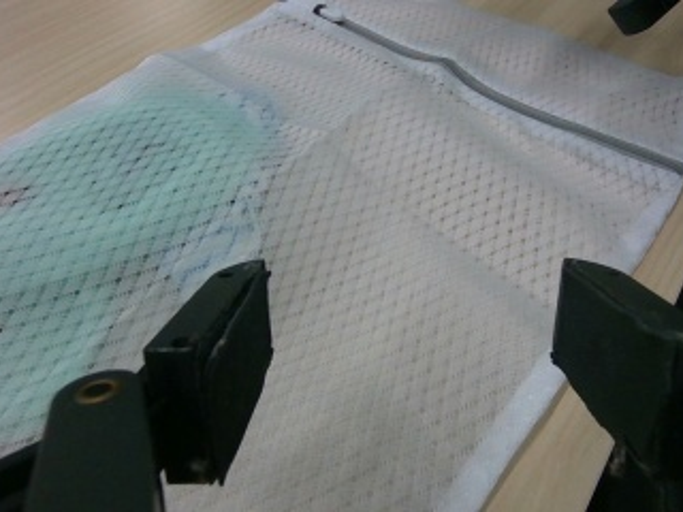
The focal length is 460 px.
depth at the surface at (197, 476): 7.2 cm
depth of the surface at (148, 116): 23.3 cm
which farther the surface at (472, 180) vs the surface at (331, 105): the surface at (331, 105)
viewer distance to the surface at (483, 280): 19.6 cm
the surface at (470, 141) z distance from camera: 24.7 cm
